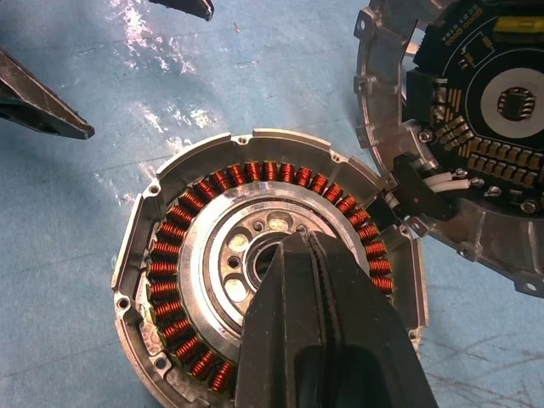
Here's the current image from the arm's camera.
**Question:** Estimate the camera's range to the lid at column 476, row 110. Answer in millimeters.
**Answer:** 83mm

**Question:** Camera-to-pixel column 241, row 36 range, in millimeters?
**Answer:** 175mm

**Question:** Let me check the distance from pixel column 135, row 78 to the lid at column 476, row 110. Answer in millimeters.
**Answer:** 142mm

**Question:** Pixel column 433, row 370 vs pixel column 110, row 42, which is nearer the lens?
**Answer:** Pixel column 433, row 370

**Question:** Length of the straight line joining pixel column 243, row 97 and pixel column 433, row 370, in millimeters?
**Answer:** 142mm

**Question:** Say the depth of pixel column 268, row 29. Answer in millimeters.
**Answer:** 179mm

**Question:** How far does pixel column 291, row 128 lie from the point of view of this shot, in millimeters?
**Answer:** 159mm

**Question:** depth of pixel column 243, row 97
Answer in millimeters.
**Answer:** 162mm

